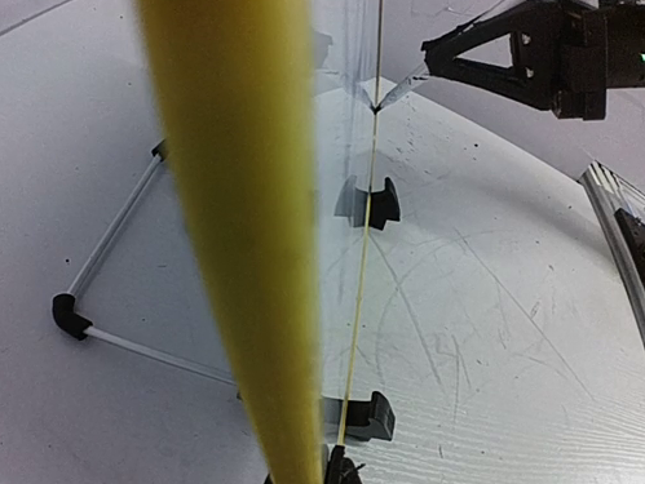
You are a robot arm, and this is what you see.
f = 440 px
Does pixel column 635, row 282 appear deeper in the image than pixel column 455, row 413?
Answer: yes
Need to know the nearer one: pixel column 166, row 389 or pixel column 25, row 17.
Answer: pixel column 166, row 389
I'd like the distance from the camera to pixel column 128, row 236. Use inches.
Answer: 8.8
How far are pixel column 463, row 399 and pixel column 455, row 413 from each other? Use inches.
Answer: 0.5
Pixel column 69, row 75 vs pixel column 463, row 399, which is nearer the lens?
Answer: pixel column 463, row 399
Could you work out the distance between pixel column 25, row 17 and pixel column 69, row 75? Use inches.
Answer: 7.6
